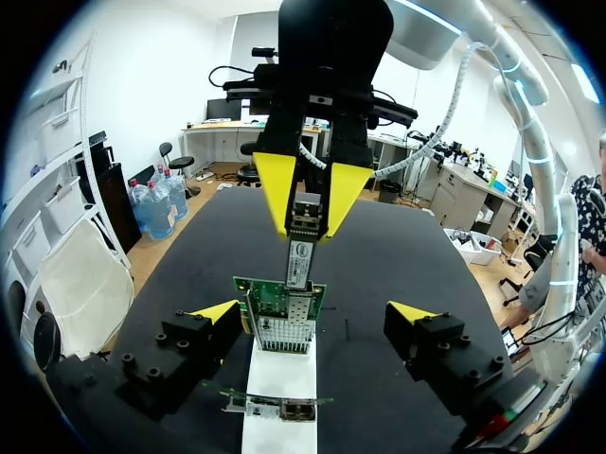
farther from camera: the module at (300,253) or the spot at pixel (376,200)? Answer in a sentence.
When the module at (300,253) and the spot at pixel (376,200) are compared by camera distance, the farther is the spot at pixel (376,200).
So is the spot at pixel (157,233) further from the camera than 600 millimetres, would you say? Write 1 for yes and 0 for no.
1
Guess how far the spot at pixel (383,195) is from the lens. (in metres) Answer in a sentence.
Relative to the camera, the spot at pixel (383,195) sits at a depth of 2.256 metres.
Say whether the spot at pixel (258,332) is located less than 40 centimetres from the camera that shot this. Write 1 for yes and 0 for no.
1
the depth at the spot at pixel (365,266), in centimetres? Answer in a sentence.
The spot at pixel (365,266) is at a depth of 36.4 centimetres.
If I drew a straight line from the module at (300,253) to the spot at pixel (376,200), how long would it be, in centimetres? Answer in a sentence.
The actual distance between the module at (300,253) and the spot at pixel (376,200) is close to 243.4 centimetres.
